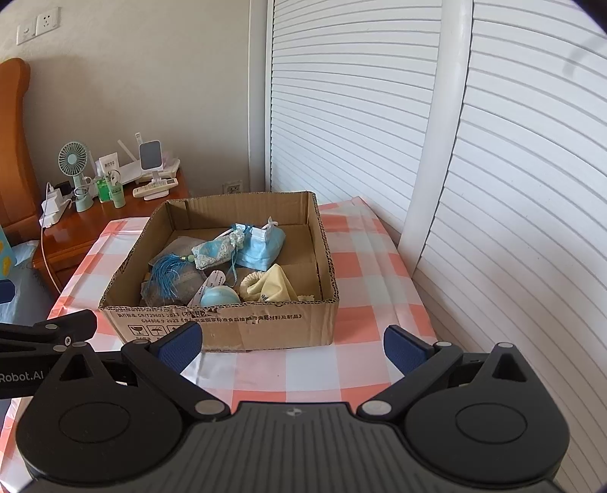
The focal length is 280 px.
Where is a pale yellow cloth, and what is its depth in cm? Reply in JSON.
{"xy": [270, 284], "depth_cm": 26.0}
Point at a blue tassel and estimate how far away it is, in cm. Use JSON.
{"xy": [167, 267], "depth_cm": 34.0}
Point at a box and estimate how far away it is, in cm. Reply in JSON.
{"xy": [253, 324], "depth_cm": 26.9}
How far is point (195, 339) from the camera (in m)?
0.12
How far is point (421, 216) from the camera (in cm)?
40.2
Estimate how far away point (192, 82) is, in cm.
78.9
